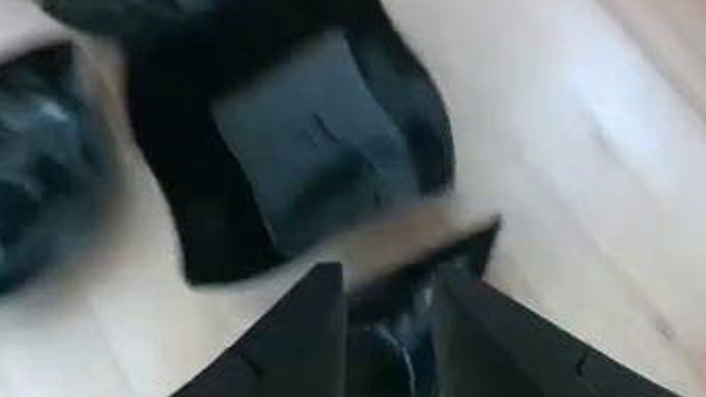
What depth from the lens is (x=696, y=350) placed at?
0.646ft

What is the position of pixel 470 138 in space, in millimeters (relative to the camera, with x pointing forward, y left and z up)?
(220, -38, 20)

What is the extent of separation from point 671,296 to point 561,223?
1.44 inches

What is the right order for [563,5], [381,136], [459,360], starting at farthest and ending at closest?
1. [563,5]
2. [381,136]
3. [459,360]

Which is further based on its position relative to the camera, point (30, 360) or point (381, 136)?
point (30, 360)

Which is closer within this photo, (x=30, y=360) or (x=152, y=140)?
(x=152, y=140)

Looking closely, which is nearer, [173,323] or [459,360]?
[459,360]

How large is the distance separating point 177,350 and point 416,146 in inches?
4.38

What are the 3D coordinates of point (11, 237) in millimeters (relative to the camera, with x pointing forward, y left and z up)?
(226, 117, -14)

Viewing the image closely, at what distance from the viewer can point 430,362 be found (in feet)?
0.692

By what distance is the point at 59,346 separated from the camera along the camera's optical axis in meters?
0.244

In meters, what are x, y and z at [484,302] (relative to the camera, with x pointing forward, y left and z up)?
(0.091, -0.017, -0.014)

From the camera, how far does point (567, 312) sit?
0.677ft

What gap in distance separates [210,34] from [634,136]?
0.138 m

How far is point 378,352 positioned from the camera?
0.686 ft

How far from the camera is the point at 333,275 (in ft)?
0.335

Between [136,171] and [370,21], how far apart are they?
4.10 inches

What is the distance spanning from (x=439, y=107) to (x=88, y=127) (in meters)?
0.126

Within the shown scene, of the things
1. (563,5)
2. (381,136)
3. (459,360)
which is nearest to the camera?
(459,360)

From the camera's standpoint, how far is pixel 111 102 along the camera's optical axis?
24.9 cm

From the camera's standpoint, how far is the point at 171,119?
213mm

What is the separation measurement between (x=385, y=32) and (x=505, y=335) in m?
0.143

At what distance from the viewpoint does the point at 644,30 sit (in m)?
0.211
